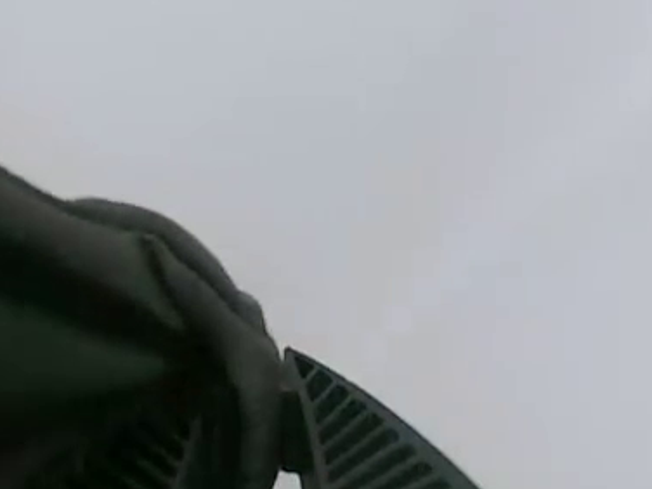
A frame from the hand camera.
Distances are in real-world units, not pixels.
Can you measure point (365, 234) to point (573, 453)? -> approximately 18.0 centimetres
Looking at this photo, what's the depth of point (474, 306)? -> approximately 46.4 centimetres
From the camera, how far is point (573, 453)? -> approximately 47.3 centimetres
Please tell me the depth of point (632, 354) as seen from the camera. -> approximately 46.3 centimetres
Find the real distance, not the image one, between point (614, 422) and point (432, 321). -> approximately 12.3 centimetres
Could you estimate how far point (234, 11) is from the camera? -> approximately 45.1 centimetres
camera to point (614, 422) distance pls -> approximately 46.9 centimetres
